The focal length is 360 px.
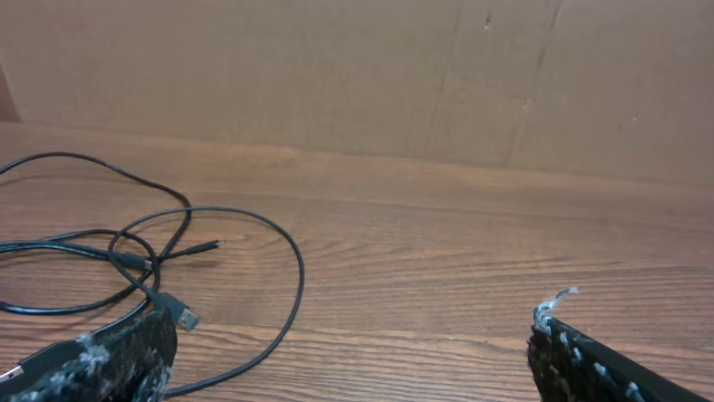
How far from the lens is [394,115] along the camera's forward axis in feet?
1.934

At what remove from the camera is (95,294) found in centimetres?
30.1

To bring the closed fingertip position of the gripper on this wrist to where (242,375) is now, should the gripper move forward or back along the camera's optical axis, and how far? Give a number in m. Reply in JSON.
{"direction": "forward", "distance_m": 0.160}

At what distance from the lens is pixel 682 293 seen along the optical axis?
39.0cm

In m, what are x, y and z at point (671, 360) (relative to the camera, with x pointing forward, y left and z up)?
(0.310, -0.270, -0.136)

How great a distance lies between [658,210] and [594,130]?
161 mm

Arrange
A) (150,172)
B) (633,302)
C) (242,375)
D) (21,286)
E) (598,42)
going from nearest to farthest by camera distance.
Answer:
(242,375)
(21,286)
(633,302)
(150,172)
(598,42)

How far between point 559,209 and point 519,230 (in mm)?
108

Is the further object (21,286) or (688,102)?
(688,102)

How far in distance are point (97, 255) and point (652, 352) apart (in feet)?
1.669

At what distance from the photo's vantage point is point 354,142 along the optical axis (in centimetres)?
60.9

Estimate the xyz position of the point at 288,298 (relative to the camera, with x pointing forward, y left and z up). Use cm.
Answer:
(32.2, 6.2, -8.5)

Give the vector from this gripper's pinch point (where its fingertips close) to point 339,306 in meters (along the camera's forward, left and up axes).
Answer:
(0.226, 0.015, -0.058)

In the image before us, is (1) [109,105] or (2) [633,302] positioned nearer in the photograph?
(2) [633,302]

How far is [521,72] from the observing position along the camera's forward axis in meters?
0.565

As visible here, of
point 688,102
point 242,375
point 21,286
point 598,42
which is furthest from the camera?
point 688,102

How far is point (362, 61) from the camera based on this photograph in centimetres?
54.8

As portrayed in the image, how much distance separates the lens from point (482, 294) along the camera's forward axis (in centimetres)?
35.6

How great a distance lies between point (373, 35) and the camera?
530mm

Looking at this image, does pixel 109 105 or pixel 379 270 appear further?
pixel 109 105

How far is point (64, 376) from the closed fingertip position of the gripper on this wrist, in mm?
60

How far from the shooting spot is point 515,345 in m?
0.305

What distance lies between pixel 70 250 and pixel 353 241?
0.273 metres

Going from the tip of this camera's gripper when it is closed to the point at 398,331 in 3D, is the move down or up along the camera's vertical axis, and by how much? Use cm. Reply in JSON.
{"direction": "down", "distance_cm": 7.4}

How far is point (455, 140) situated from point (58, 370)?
609mm

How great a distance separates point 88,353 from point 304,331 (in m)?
0.240

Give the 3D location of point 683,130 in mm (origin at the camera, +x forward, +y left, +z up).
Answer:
(622, -565, 126)
